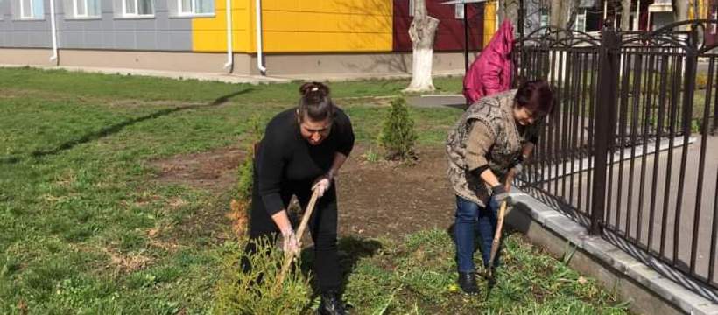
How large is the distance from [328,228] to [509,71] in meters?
2.88

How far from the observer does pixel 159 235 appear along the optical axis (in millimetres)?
4855

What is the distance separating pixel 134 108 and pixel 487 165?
9714mm

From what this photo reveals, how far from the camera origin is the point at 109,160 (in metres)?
7.39

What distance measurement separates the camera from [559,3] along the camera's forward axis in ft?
31.3

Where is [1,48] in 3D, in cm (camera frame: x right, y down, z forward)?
(-1427, -435, 2780)

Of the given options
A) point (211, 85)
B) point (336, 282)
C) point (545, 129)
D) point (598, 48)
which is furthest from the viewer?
point (211, 85)

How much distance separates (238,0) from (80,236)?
14820mm

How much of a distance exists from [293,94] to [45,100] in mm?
4965

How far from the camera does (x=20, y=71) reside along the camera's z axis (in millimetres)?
22141

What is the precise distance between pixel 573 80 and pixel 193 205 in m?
3.06

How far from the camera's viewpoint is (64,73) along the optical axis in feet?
67.6

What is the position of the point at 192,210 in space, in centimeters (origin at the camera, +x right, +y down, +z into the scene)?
(-130, 41, 545)

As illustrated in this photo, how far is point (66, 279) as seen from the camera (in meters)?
3.95

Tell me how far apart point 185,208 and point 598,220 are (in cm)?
310

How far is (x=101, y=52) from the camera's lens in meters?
23.3

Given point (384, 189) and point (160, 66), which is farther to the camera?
point (160, 66)

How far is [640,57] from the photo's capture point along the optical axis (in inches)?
155

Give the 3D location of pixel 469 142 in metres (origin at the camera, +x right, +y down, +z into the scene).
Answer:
(0.57, -0.08, 3.59)

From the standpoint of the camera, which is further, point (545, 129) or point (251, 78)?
point (251, 78)

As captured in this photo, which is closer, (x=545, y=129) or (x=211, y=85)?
(x=545, y=129)

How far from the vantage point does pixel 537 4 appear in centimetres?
1118

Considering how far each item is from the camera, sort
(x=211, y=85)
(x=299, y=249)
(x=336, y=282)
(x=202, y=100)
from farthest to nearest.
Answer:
(x=211, y=85)
(x=202, y=100)
(x=336, y=282)
(x=299, y=249)
